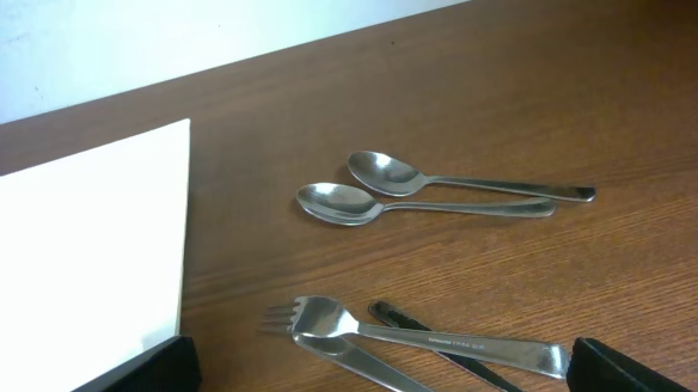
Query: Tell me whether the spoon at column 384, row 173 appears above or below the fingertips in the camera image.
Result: above
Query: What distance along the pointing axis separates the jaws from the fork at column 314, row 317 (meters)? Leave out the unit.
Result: 0.130
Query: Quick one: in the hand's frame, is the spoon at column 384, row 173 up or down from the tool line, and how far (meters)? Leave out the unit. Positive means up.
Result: -0.033
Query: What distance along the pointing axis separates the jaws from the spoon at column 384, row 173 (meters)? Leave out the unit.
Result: 0.236
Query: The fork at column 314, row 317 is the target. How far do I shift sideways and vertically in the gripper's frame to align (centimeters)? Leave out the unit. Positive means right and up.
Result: (-4.3, -9.5)
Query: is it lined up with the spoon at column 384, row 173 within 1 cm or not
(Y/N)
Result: N
